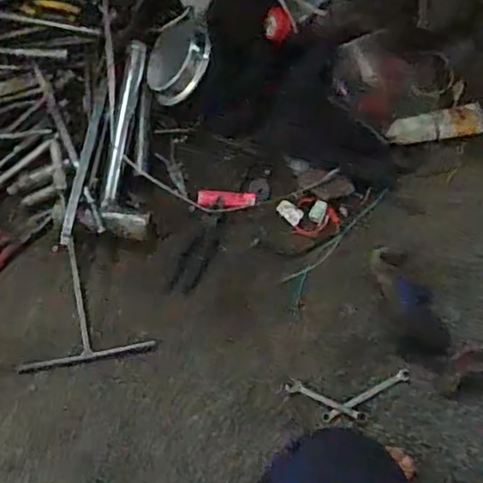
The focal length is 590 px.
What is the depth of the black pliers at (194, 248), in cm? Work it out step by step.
Edges: (217, 212), (172, 290)
Real span across the view ≈ 13.3 cm
Span in the image = √((217 - 172)² + (290 - 212)²) = 90 px
Distance = focal length × real span / span in the image = 590 × 13.3 / 90 = 87.2 cm
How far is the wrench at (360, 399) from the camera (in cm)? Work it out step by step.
Edges: (324, 422), (410, 374)
Real span across the view ≈ 13.6 cm
Span in the image = √((410 - 324)² + (422 - 374)²) = 98 px
Distance = focal length × real span / span in the image = 590 × 13.6 / 98 = 81.9 cm
